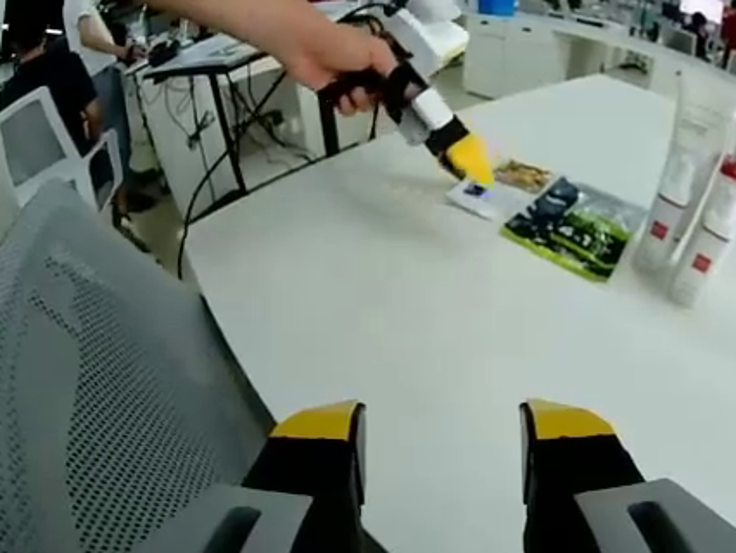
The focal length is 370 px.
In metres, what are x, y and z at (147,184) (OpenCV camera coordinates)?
(-1.548, -0.575, 2.131)

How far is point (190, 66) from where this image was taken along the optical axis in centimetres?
38.3

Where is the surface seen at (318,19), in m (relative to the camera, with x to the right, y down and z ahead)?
(-0.050, -0.202, 0.240)

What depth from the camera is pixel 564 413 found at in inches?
3.38

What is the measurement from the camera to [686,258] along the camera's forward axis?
213mm

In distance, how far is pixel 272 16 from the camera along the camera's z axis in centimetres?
22.9

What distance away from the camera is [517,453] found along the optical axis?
191 mm

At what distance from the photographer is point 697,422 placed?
0.166 metres

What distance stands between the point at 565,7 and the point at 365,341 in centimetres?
429.8

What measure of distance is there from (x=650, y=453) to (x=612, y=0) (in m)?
5.529

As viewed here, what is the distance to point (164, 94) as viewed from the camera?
1.275m

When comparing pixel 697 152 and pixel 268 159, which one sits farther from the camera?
pixel 268 159

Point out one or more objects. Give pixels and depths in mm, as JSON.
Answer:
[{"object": "white tube", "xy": [676, 182], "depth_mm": 202}, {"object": "red-capped bottle", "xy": [712, 232], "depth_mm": 180}, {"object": "sachet", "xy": [477, 199], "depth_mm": 377}]

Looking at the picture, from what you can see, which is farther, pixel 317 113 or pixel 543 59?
pixel 543 59

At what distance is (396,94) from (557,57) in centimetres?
262.1

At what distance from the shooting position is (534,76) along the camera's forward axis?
2233 millimetres

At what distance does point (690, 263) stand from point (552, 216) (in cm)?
15.8

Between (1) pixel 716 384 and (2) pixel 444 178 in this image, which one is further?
(2) pixel 444 178
